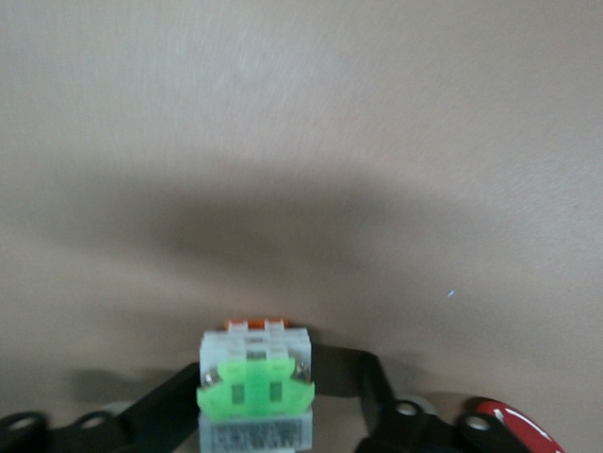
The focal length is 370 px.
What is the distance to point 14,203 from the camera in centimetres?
12.0

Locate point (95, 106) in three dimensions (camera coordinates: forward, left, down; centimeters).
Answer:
(11.7, 6.7, -4.0)

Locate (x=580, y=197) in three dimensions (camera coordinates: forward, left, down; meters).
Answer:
(0.146, -0.112, -0.013)

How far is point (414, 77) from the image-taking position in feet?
0.417

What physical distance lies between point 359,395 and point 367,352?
0.021m

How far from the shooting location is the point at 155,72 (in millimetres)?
117

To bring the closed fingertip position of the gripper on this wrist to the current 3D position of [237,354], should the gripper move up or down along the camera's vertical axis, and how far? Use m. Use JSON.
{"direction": "up", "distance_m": 0.023}

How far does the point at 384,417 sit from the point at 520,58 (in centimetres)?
13.1

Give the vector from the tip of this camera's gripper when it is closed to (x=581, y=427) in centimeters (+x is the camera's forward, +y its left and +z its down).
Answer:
(0.9, -14.3, 3.1)

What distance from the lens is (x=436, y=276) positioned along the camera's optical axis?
0.478ft

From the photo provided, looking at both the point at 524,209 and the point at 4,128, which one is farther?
the point at 524,209

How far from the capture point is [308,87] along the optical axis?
0.124 m

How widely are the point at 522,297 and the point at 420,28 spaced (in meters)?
0.114

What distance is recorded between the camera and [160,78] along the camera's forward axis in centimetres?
11.7

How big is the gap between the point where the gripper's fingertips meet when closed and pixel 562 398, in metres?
0.131

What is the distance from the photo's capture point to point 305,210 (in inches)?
5.24

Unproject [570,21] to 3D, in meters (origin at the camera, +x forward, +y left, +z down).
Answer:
(0.130, -0.095, -0.075)

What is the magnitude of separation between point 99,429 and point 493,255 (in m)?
0.151

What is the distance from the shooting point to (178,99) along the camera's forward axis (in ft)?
0.391

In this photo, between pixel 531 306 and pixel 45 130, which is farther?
pixel 531 306

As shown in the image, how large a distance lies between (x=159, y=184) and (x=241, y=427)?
85 millimetres

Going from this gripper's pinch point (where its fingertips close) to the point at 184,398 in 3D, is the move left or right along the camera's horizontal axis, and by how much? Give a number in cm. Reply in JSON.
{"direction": "left", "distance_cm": 3.3}

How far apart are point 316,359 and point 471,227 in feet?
0.265

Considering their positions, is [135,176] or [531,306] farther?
[531,306]

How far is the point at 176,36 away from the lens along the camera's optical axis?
11.5cm
